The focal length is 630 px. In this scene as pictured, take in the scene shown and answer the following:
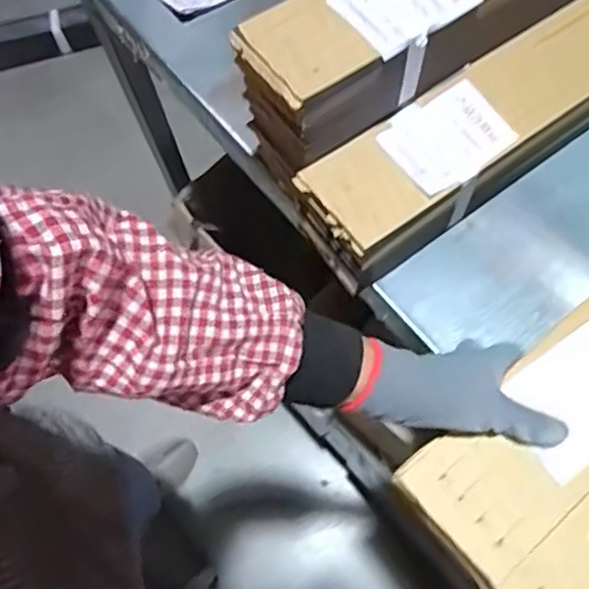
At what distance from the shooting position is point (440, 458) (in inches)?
17.78

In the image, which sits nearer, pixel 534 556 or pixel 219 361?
pixel 219 361

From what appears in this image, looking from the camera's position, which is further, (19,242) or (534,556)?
(534,556)

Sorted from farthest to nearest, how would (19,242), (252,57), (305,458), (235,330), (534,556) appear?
(305,458)
(252,57)
(534,556)
(235,330)
(19,242)

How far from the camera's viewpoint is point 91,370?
1.072 ft

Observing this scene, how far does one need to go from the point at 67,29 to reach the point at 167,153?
37.68 inches

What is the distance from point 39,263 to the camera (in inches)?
10.79

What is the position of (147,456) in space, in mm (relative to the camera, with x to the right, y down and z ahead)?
(-294, 323, 1318)

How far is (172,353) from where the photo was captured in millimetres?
332

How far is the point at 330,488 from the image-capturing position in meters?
1.31

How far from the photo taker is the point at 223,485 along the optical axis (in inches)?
52.05

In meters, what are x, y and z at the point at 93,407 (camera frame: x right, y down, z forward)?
(-0.397, 0.222, 1.305)

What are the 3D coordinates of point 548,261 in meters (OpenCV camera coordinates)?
(0.246, -0.031, 0.590)

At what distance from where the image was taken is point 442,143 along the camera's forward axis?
0.54 m

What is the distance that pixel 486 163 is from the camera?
0.53 meters

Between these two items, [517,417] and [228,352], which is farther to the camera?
[517,417]

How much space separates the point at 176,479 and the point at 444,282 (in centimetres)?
90.5

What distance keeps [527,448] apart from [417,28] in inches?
12.97

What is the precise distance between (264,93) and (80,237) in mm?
294

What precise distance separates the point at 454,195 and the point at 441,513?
10.04 inches

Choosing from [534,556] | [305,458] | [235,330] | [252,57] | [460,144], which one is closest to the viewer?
[235,330]

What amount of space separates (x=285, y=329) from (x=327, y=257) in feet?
0.72

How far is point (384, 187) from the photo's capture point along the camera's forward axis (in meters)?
0.52
